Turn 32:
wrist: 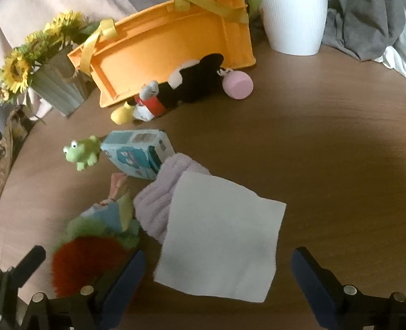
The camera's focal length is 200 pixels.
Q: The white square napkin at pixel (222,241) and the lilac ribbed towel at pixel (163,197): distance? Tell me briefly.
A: About 4.4 cm, straight-line.
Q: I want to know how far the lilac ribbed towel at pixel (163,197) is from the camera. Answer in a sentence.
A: That's 11.8 cm.
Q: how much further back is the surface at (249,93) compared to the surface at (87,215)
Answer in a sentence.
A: The surface at (249,93) is farther by 9.6 cm.
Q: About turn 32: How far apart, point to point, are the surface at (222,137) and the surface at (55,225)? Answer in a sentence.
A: My estimate is 25.8 cm.
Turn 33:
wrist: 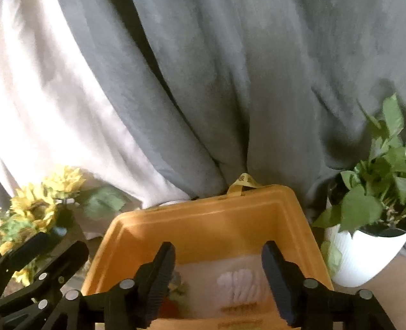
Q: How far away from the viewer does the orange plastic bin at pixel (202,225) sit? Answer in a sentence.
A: The camera is 29.3 cm from the orange plastic bin at pixel (202,225).
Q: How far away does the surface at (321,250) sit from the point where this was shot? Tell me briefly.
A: Somewhere near 18.8 cm.
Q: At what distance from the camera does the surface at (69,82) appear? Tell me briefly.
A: 29.2 cm, roughly.
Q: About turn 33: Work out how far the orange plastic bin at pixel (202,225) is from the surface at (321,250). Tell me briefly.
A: Looks like 17.7 cm.
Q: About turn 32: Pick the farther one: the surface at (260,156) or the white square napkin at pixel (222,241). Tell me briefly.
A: Probably the surface at (260,156).
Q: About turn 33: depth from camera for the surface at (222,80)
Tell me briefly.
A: Around 26.5 cm.
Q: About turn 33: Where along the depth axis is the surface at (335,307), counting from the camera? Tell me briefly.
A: About 5.0 cm from the camera.
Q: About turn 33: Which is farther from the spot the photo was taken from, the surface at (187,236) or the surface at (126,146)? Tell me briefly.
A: Looks like the surface at (126,146).
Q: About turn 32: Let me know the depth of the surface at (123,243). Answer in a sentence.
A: Its depth is about 14.9 cm.
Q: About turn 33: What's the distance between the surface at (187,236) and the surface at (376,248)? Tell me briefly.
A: About 27.5 cm, straight-line.
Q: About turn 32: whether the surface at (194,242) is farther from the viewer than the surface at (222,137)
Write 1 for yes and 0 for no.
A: 0
